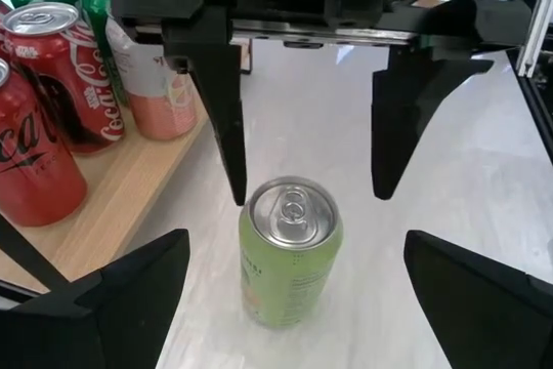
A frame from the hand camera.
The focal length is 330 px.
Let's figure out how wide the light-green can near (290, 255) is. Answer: Somewhere near 5.6 centimetres.
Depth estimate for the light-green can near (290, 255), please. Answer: Depth: 18.0 centimetres.
